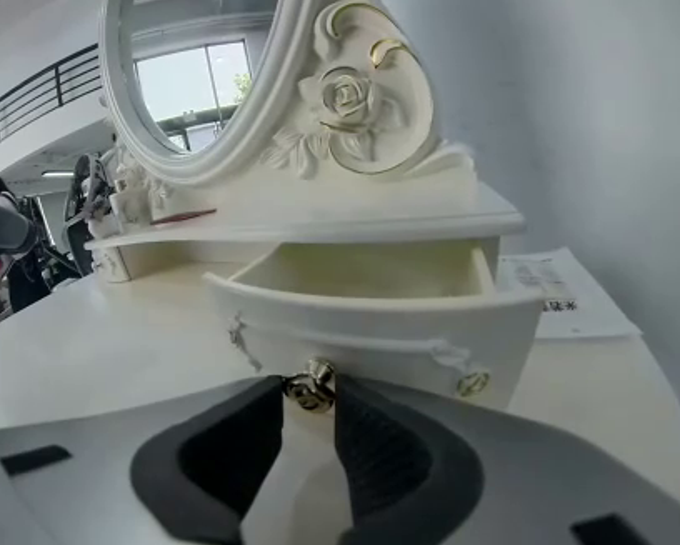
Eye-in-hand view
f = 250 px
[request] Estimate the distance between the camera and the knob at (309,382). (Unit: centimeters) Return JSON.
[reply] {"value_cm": 10.4}
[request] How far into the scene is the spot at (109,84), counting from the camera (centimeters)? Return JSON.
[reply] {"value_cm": 31.2}
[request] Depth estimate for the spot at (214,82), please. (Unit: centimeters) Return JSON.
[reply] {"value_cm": 326.5}
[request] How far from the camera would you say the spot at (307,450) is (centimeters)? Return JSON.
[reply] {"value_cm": 11.2}
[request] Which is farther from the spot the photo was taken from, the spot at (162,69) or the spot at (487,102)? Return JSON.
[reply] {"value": "spot at (162,69)"}
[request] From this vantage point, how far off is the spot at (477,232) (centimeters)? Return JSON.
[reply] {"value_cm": 12.4}
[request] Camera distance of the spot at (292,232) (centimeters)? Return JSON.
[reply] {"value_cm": 16.4}
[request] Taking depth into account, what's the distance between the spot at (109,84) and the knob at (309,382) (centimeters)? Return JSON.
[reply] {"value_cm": 67.4}
